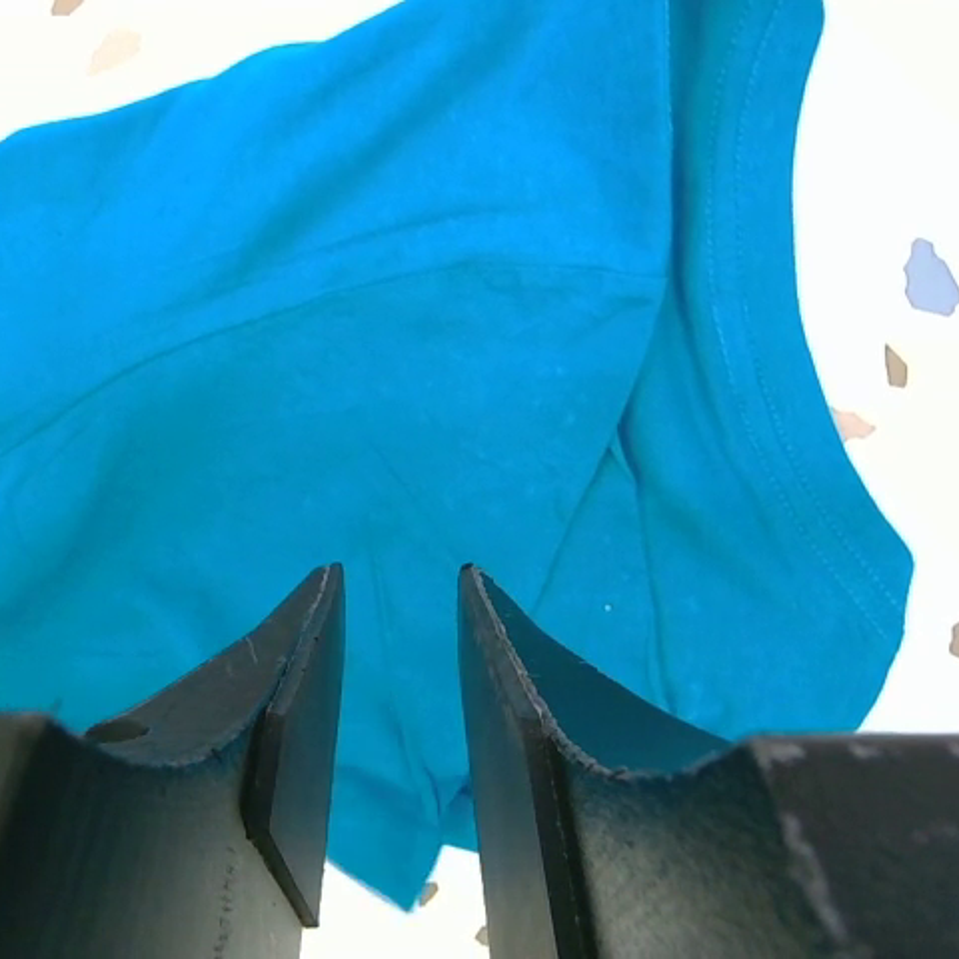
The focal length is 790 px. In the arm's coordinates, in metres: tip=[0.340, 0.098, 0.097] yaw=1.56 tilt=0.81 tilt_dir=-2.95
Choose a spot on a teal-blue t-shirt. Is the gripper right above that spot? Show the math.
Teal-blue t-shirt: at (410, 298)
Spot straight below the gripper: (457, 530)
Offset right in the picture ≈ -0.013 m
Offset up in the picture ≈ 0.066 m
Picture right, in the arm's axes = (cos(yaw), sin(yaw)) = (cos(1.56), sin(1.56)) = (0.011, 1.000)
Picture up, in the arm's axes = (-sin(yaw), cos(yaw)) = (-1.000, 0.011)
Move = offset right × picture right + offset up × picture up = -0.013 × (0.011, 1.000) + 0.066 × (-1.000, 0.011) = (-0.066, -0.012) m
New position = tip + move = (0.340, 0.098) + (-0.066, -0.012) = (0.274, 0.086) m
Distance to move = √((-0.066)² + (-0.012)²) = 0.067 m
Lined up (within 0.02 m)? 0.067 ≥ 0.02, so no
